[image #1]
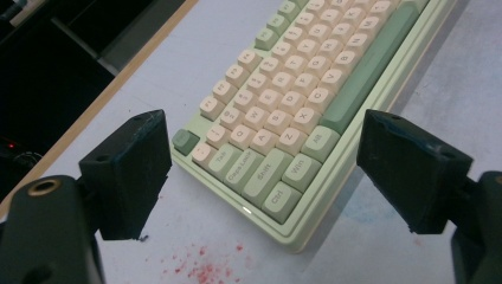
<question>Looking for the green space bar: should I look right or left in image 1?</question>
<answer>Right.</answer>
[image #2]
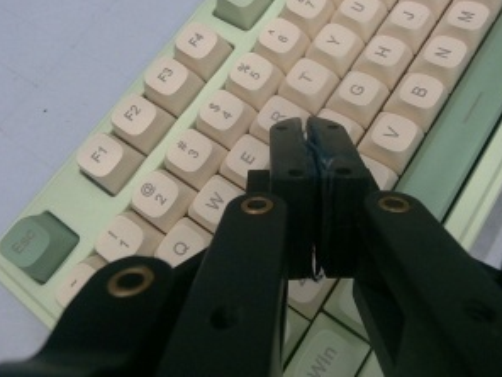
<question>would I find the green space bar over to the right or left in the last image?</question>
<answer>Right.</answer>
